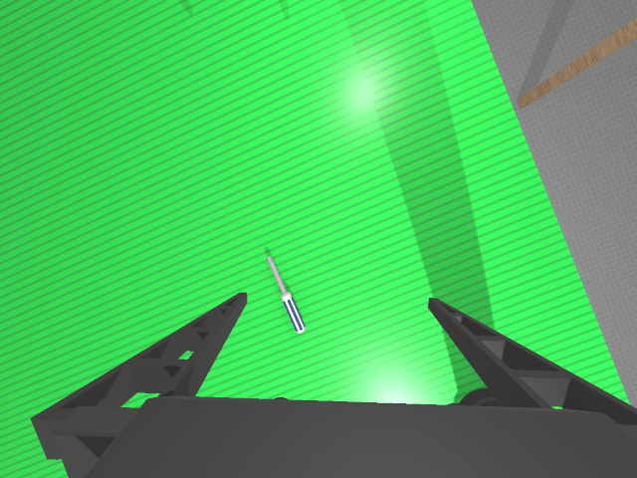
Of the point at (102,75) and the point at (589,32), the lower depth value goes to the point at (102,75).
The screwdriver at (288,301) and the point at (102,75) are 0.440 meters apart.
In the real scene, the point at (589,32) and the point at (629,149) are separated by 0.632 meters, point to point.
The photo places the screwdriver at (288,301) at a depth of 0.320 meters.
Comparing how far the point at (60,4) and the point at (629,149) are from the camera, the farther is the point at (629,149).
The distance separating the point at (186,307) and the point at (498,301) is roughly 0.467 meters.
